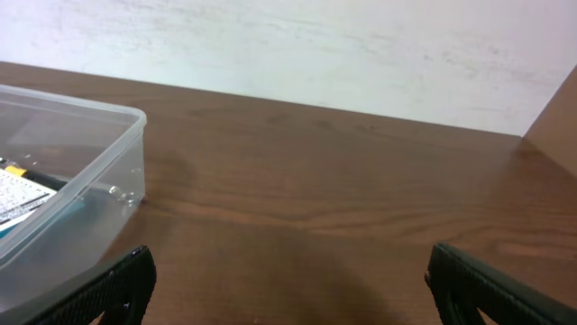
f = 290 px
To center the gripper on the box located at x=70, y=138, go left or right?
My answer: left.
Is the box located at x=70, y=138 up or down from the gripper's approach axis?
It's down in the gripper's frame.
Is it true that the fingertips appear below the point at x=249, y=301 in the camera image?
No.
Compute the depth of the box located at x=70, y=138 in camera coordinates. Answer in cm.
Depth: 29.9 centimetres.
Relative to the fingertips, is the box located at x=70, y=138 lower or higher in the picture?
In the picture, the box located at x=70, y=138 appears higher than the fingertips.
